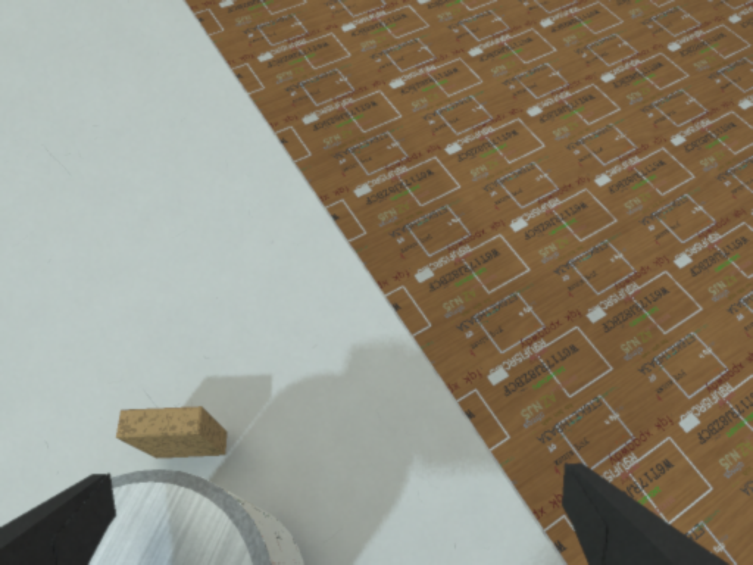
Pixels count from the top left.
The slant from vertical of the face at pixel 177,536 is 90°.
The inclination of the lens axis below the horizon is 62°.
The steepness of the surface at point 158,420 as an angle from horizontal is 0°.
